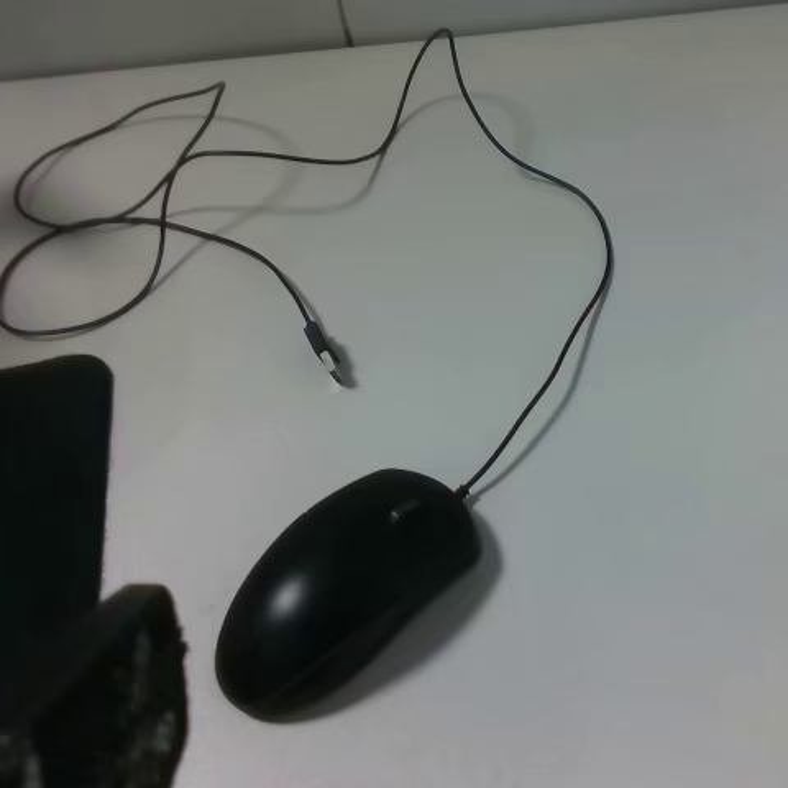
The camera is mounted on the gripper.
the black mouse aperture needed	5.8 centimetres
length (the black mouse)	11.1 centimetres
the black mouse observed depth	36.8 centimetres
